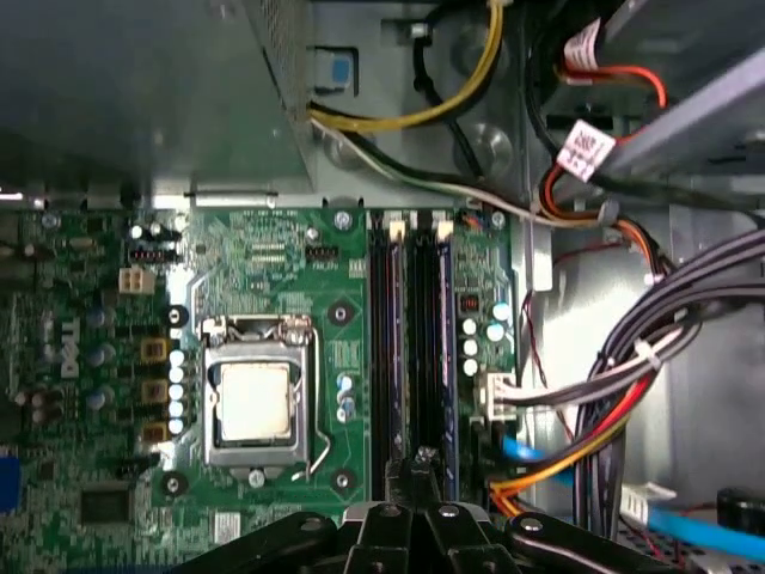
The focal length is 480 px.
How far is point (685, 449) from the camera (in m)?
0.239
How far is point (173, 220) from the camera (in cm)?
21.7
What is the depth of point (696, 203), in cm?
15.9
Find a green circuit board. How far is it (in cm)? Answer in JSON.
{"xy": [275, 251], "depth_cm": 21.8}
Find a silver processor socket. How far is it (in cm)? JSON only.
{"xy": [254, 400], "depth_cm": 20.7}
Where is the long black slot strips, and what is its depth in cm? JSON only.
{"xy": [379, 346], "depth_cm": 21.3}
